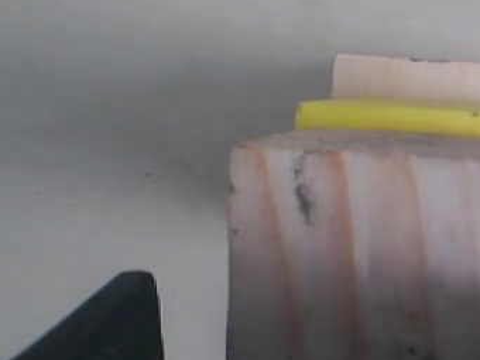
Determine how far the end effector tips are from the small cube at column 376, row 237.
About 0.6 in
